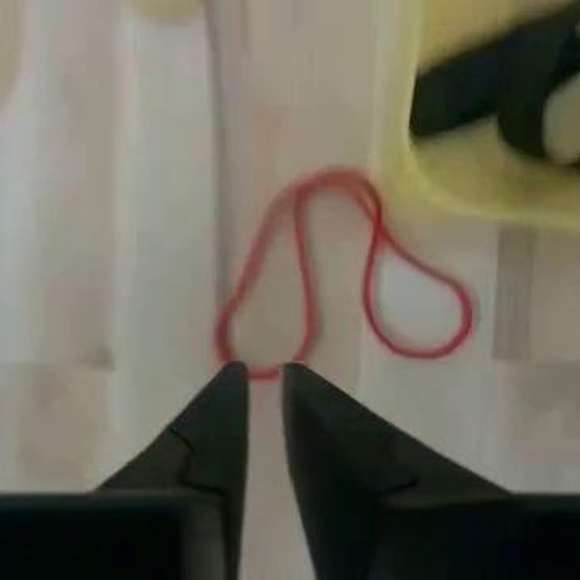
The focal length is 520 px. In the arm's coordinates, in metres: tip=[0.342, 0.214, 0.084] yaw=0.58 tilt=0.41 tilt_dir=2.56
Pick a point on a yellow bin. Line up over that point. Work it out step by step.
Yellow bin: pixel (459, 171)
Where the gripper would land: (284, 355)
Error right in the image ≈ 0.058 m
Error up in the image ≈ 0.061 m
Image right, in the arm's axes = (cos(yaw), sin(yaw)) = (cos(0.58), sin(0.58)) = (0.836, 0.548)
Image up, in the arm's axes = (-sin(yaw), cos(yaw)) = (-0.548, 0.836)
Move = error right × image right + error up × image up = 0.058 × (0.836, 0.548) + 0.061 × (-0.548, 0.836) = (0.015, 0.083) m
Goal = tip + move = (0.342, 0.214) + (0.015, 0.083) = (0.357, 0.297) m
Length of the move = √(0.015² + 0.083²) = 0.084 m
Already lined up (within 0.02 m)? 0.084 ≥ 0.02, so no
